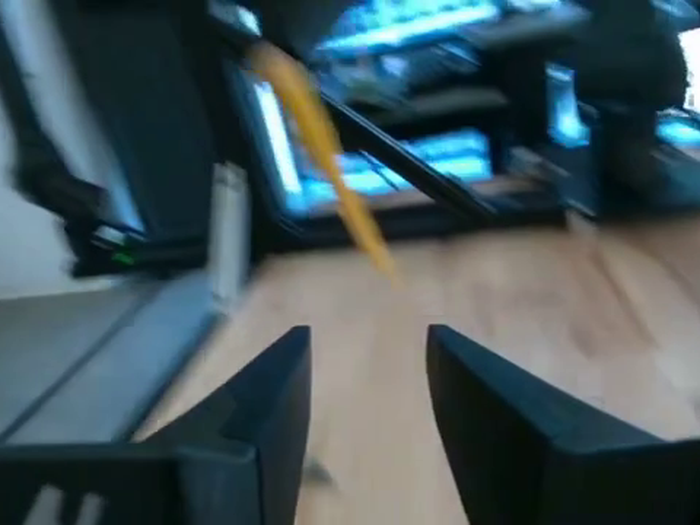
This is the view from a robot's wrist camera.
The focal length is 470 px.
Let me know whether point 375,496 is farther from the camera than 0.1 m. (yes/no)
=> Yes.
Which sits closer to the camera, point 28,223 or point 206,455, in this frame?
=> Point 206,455.
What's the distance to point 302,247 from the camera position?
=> 0.500 m.
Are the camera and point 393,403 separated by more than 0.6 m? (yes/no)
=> No.
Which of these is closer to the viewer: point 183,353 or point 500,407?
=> Point 500,407.
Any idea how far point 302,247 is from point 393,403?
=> 0.252 m.
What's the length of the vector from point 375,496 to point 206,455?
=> 0.210 m.
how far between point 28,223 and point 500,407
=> 3.198 m.
